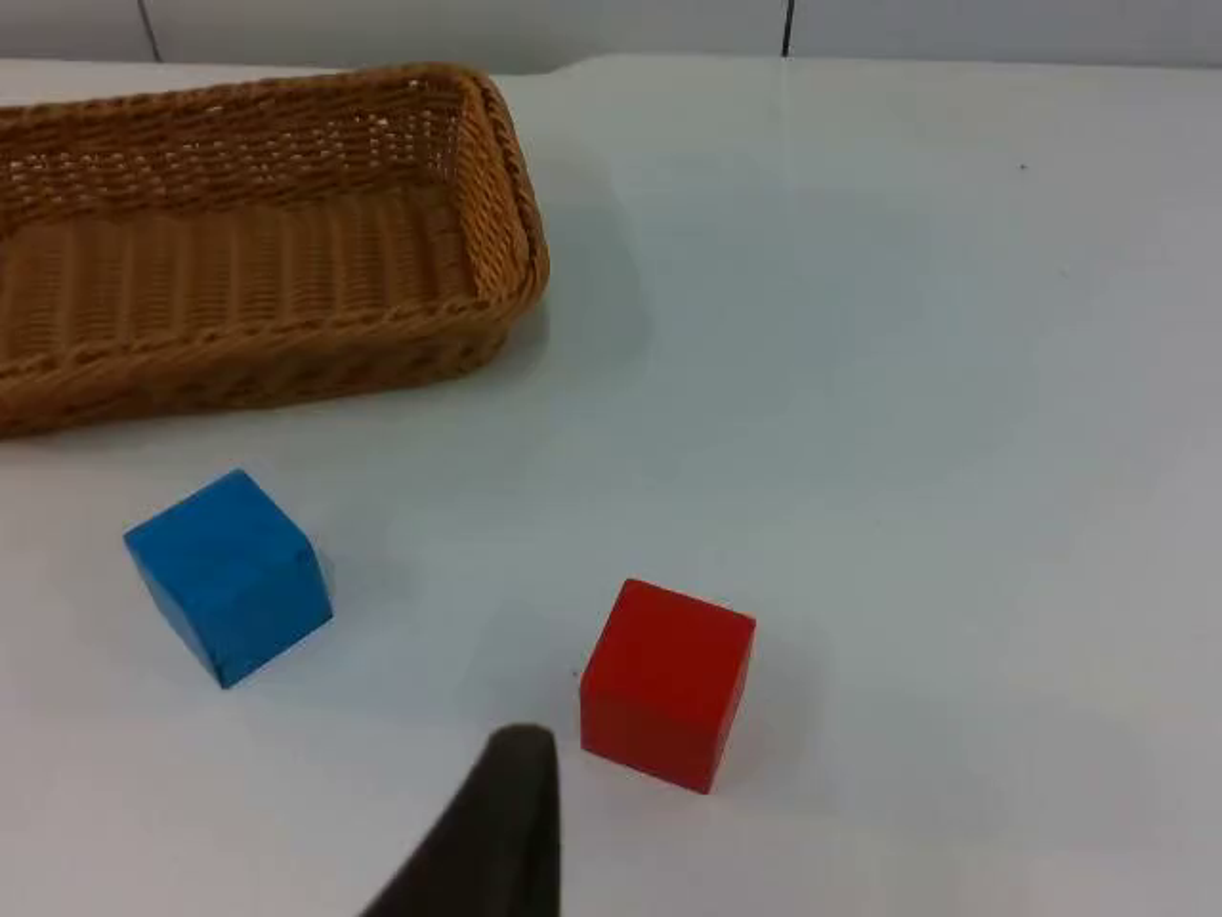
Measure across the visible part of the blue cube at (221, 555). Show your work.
Physical size: about 6.9 cm
Endpoints: (183, 498), (285, 651)
Size in pixels = sqrt((285 - 183)^2 + (651 - 498)^2) = 184 px
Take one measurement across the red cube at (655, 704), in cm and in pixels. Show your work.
Physical size: about 6.7 cm
Endpoints: (634, 769), (691, 597)
Size in pixels = sqrt((691 - 634)^2 + (769 - 597)^2) = 181 px
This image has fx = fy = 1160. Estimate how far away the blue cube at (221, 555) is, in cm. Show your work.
Distance = focal length * physical size / size in pixels = 1160 * 6.9 / 184 = 43.5 cm
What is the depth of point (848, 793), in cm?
41.3
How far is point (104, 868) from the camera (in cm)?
39.7
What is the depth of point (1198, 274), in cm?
59.0
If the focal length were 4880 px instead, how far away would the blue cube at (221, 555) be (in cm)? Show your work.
Distance = focal length * physical size / size in pixels = 4880 * 6.9 / 184 = 183.0 cm
